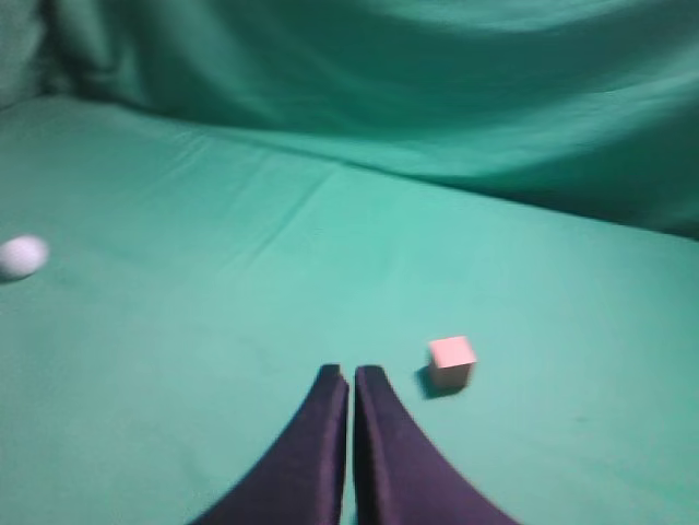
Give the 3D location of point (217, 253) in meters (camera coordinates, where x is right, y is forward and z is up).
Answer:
(-0.159, 0.634, -0.012)

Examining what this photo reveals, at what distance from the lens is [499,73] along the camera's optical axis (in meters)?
0.687

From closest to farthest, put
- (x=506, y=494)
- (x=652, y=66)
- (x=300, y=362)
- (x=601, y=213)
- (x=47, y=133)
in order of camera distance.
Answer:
1. (x=506, y=494)
2. (x=300, y=362)
3. (x=652, y=66)
4. (x=601, y=213)
5. (x=47, y=133)

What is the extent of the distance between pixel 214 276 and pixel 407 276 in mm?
217

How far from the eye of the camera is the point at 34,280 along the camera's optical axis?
23.40 inches

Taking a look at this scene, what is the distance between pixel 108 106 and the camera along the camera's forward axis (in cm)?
100.7

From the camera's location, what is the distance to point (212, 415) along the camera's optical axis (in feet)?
1.476

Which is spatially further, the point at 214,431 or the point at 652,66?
the point at 652,66

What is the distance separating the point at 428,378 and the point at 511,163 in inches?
14.25

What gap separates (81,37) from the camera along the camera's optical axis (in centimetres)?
96.3

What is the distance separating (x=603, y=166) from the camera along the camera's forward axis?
0.680 m

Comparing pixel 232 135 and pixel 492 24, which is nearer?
pixel 492 24

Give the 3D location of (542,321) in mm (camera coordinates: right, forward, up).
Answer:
(193, 547, -79)

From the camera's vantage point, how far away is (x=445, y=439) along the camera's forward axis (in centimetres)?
43.5

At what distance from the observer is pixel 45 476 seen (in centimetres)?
40.6

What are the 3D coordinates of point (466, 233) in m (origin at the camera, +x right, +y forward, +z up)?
(0.144, 0.670, 0.012)

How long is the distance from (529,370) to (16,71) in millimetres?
1014

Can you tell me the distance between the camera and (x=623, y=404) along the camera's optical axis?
18.36 inches

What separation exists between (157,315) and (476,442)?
33.1 cm

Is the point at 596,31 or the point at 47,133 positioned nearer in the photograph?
the point at 596,31

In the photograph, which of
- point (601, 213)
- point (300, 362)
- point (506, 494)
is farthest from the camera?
point (601, 213)

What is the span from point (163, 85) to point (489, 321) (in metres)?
0.717

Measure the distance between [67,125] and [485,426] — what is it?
85.2 cm
